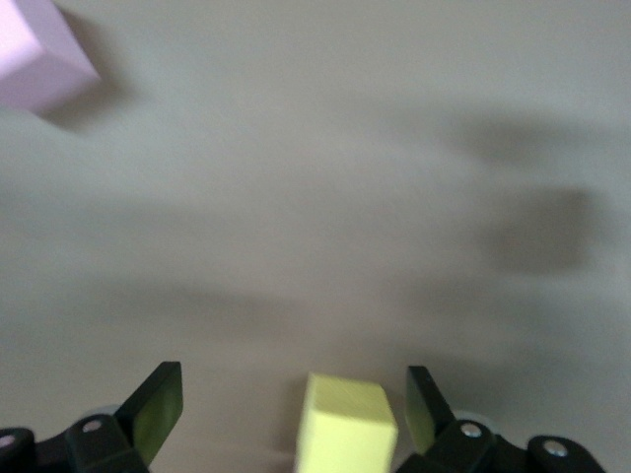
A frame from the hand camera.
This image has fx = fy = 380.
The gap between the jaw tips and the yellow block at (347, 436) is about 4.8 in.
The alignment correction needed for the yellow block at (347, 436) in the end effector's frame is 1.2 in right and 3.1 in down.
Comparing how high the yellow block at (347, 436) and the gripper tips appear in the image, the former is lower.
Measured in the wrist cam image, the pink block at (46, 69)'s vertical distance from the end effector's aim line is 6.6 in up.
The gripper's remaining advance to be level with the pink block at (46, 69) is 4.1 in.
